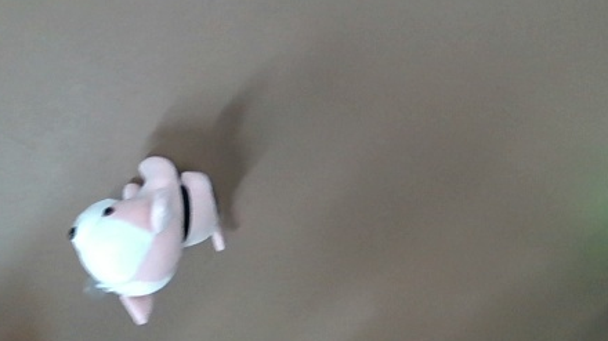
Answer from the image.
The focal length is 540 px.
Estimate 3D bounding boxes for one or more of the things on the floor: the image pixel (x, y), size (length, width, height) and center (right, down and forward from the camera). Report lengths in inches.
- pink plush toy: [131, 246], [5.5, 4.2, 6.5], [-6.4, 2.6, 23.9] in

